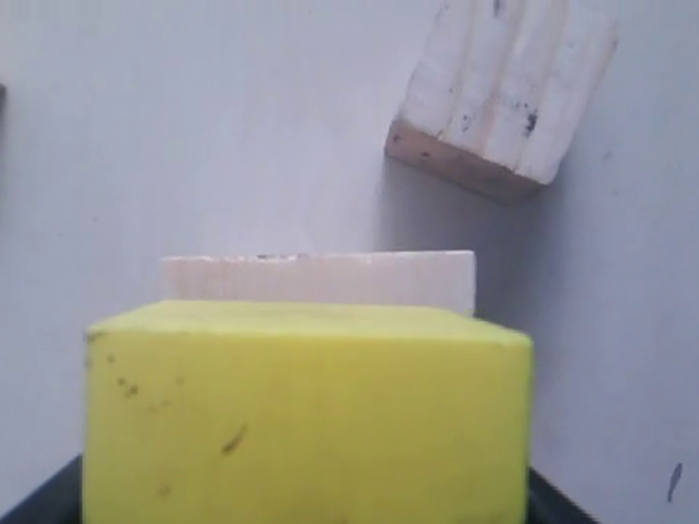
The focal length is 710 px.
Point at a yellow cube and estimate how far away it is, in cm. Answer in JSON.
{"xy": [303, 492], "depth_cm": 8.7}
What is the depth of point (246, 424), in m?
0.087
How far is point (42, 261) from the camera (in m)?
0.261
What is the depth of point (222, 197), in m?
0.257
